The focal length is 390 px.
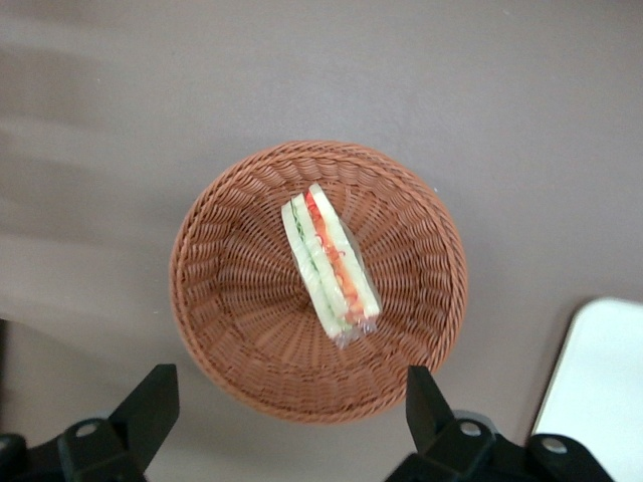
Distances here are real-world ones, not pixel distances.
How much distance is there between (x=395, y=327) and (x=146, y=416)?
340 mm

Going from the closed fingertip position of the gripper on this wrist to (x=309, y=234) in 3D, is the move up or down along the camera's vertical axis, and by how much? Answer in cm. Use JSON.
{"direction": "up", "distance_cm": 6.3}

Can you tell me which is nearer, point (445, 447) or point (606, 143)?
point (445, 447)

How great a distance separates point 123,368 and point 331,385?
25.0 cm

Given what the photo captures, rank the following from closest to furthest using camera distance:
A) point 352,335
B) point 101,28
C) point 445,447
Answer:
point 445,447 → point 352,335 → point 101,28

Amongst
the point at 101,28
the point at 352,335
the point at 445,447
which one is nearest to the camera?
the point at 445,447

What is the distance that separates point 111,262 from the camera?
43.7 cm

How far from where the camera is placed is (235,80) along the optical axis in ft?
1.29

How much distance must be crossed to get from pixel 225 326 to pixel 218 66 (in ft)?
0.90

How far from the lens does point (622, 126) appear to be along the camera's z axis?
1.305ft

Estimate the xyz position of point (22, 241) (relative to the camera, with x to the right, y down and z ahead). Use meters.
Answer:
(-0.337, -0.005, 0.433)

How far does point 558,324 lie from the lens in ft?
1.46

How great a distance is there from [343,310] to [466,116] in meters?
0.24

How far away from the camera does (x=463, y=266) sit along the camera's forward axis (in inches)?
14.53

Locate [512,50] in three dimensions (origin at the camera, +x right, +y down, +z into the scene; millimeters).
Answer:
(188, -195, 385)

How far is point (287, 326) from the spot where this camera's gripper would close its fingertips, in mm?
272

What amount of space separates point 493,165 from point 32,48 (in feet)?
1.59

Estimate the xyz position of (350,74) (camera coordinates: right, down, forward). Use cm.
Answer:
(2.6, -17.3, 39.2)

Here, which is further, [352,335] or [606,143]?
[606,143]

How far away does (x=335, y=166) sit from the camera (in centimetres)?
37.1

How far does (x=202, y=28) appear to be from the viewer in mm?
385

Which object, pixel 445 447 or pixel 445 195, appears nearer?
pixel 445 447

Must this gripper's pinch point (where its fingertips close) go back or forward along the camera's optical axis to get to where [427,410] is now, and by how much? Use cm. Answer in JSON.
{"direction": "back", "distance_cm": 4.8}

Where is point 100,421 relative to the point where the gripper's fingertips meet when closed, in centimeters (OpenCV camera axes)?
(-5.0, -0.4, -5.6)

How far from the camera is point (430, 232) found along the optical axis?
0.38m

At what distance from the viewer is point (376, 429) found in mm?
475

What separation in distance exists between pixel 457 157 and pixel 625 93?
0.576 ft
